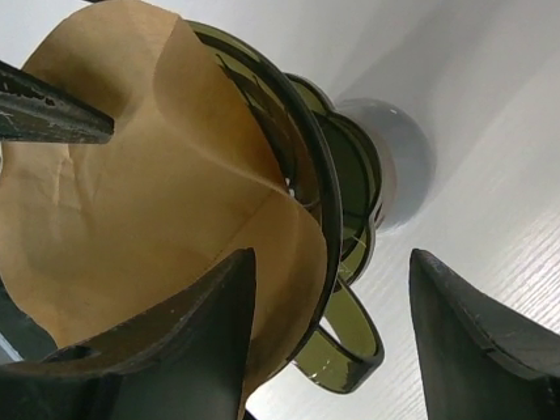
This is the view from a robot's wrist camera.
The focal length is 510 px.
Query: Distance between point <534, 225> and point <488, 291> please
(Unit: meters)
Result: approx. 0.049 m
Query: what is distance of point <98, 276> to the camera
(Unit: meters)
Result: approx. 0.168 m
Query: the depth at point <534, 225>? (Unit: meters)
Result: approx. 0.290 m
Query: How far is point <158, 39> to point <98, 276>? (Unit: meters)
Result: approx. 0.076 m
Query: Point <359, 66> and point <107, 196>: which of them is farther from the lens?
Result: point <359, 66>
Query: Quick sanity check: point <488, 291> more than 0.53 m out from the camera? Yes or no?
Result: no
